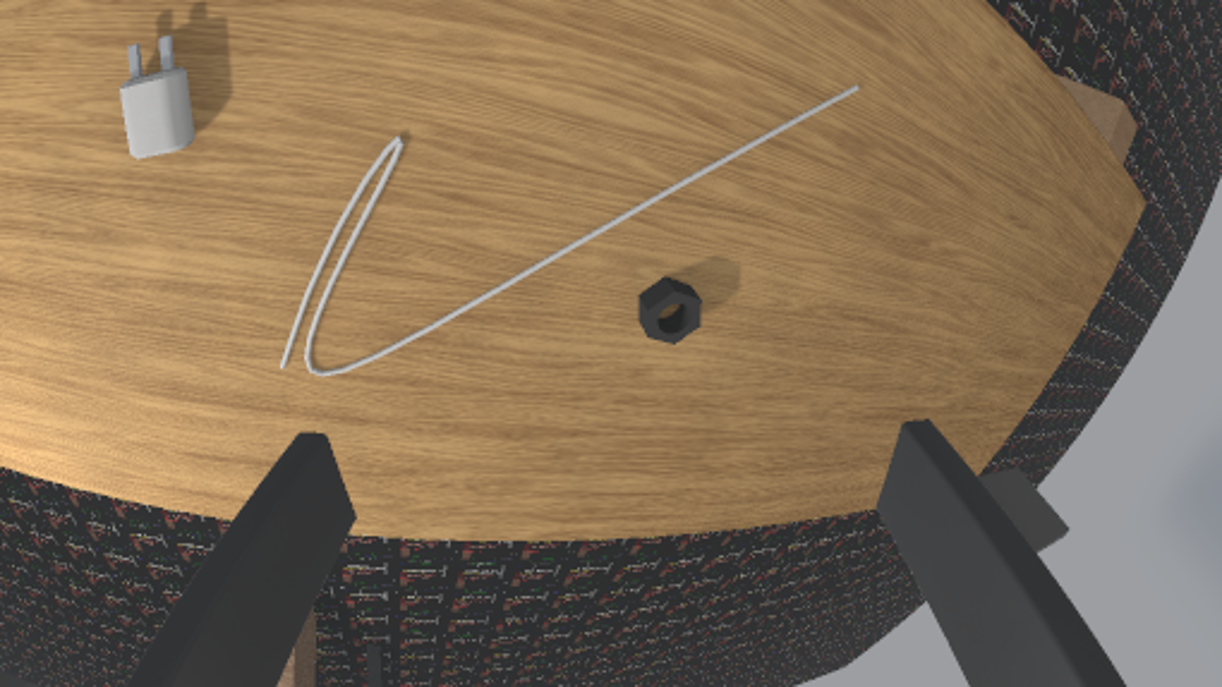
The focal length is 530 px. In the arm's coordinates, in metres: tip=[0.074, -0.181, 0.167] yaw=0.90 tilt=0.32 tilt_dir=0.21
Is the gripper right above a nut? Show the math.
Nut: at (676, 319)
Going straight down, the gripper lands at: (501, 140)
Error right in the image ≈ 0.107 m
Error up in the image ≈ -0.138 m
Image right, in the arm's axes = (cos(yaw), sin(yaw)) = (cos(0.90), sin(0.90)) = (0.622, 0.783)
Image up, in the arm's axes = (-sin(yaw), cos(yaw)) = (-0.783, 0.622)
Move = error right × image right + error up × image up = 0.107 × (0.622, 0.783) + (-0.138) × (-0.783, 0.622) = (0.175, -0.002) m
Target = tip + move = (0.074, -0.181) + (0.175, -0.002) = (0.249, -0.183) m
Length of the move = √(0.175² + (-0.002)²) = 0.175 m
Lined up (within 0.02 m)? 0.175 ≥ 0.02, so no
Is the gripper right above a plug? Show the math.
Plug: at (156, 106)
Going straight down, the gripper lands at: (501, 140)
Error right in the image ≈ -0.183 m
Error up in the image ≈ 0.064 m
Image right, in the arm's axes = (cos(yaw), sin(yaw)) = (cos(0.90), sin(0.90)) = (0.622, 0.783)
Image up, in the arm's axes = (-sin(yaw), cos(yaw)) = (-0.783, 0.622)
Move = error right × image right + error up × image up = -0.183 × (0.622, 0.783) + 0.064 × (-0.783, 0.622) = (-0.164, -0.103) m
Target = tip + move = (0.074, -0.181) + (-0.164, -0.103) = (-0.090, -0.284) m
Length of the move = √((-0.164)² + (-0.103)²) = 0.194 m
Lined up (within 0.02 m)? 0.194 ≥ 0.02, so no
